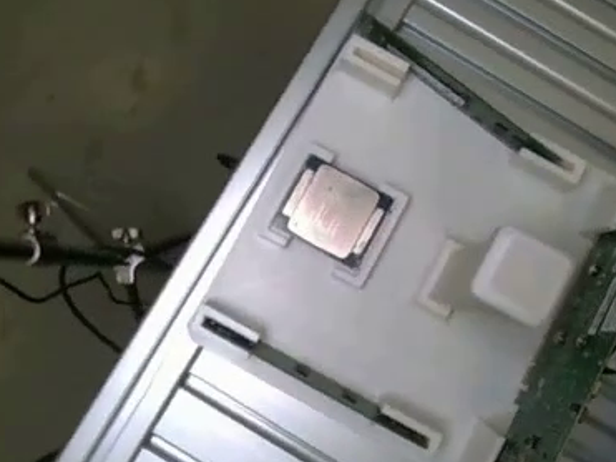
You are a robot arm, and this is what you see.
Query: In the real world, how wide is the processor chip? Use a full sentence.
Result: The width of the processor chip is 5.1 centimeters.
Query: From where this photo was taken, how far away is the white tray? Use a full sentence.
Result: The white tray sits 37.1 centimeters from the camera.
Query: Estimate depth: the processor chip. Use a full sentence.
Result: The distance between the lens and the processor chip is 35.6 centimeters.
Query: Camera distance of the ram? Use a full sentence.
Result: The depth of the ram is 34.6 centimeters.
